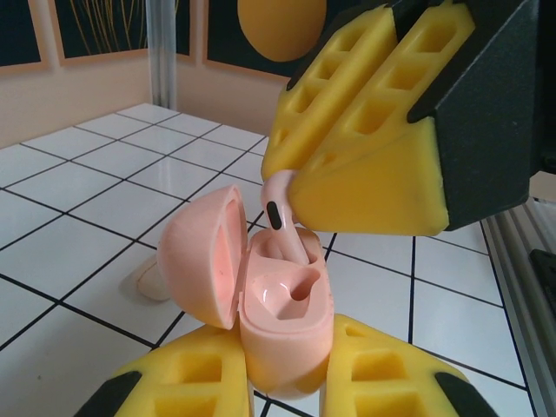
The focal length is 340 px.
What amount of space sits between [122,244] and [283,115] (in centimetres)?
32.0

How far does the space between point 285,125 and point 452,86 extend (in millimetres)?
50

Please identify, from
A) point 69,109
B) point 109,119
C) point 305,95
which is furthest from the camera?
point 109,119

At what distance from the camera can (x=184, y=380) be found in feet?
0.228

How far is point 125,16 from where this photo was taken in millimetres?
648

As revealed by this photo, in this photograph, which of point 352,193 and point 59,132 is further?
point 59,132

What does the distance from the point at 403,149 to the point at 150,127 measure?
65.4cm

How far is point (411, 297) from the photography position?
366 millimetres

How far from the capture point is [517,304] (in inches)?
15.04

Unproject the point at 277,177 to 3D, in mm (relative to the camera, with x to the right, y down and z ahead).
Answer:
(0, -9, 93)

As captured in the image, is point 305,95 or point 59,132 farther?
point 59,132

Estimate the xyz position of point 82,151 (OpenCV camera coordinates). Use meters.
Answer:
(-0.304, -0.092, 0.533)

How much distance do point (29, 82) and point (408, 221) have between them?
624 millimetres

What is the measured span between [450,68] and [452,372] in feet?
0.200

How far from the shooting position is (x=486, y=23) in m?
0.072

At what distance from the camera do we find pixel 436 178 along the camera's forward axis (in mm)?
78

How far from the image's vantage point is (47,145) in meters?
0.535

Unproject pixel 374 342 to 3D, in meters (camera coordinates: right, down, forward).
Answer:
(0.021, 0.028, 0.073)

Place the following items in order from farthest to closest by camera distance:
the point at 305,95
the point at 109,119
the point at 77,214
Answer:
the point at 109,119, the point at 77,214, the point at 305,95

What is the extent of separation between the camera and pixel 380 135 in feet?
0.252

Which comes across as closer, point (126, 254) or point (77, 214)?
point (126, 254)

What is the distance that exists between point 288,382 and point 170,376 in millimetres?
23

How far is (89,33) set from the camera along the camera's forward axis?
0.589 metres
